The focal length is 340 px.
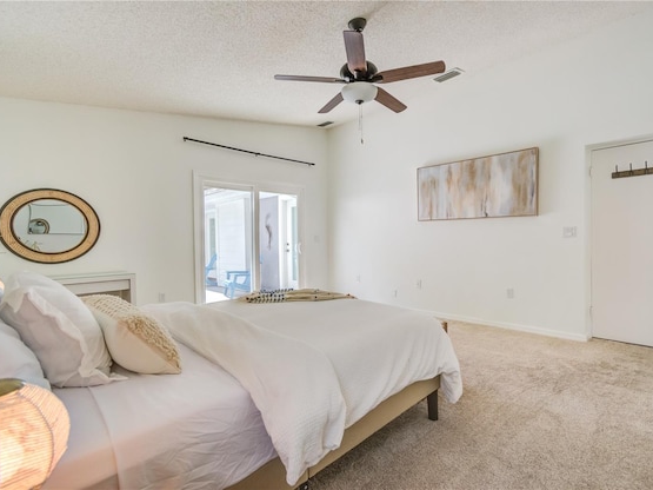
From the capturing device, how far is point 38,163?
3.69m

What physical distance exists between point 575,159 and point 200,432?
13.5 ft

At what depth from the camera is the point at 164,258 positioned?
14.6ft

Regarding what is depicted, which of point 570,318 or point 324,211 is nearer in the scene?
point 570,318

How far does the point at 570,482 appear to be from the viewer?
1476 millimetres

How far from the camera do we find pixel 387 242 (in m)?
5.25

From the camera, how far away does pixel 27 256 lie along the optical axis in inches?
143

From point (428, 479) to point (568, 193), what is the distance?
330 cm

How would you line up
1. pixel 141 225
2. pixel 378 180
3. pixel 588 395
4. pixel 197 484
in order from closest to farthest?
1. pixel 197 484
2. pixel 588 395
3. pixel 141 225
4. pixel 378 180

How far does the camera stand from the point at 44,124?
12.2 ft

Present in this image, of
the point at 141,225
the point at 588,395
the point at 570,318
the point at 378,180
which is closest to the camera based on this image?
the point at 588,395

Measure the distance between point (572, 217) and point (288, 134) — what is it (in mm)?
4169

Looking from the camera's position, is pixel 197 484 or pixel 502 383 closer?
pixel 197 484

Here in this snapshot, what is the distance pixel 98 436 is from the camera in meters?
1.00

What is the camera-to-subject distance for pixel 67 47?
2780mm

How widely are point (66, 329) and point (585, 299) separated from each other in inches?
166

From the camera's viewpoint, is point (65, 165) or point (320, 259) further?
point (320, 259)

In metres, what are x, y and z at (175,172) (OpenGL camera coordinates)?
(-1.97, 0.95, -4.54)

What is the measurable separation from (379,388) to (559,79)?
151 inches

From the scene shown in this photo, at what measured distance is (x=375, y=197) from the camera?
5398mm

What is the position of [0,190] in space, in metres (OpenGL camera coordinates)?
(-3.24, 0.55, -3.53)

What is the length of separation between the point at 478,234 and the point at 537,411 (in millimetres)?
2506

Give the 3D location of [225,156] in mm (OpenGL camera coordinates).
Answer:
(-1452, 1288, -4952)
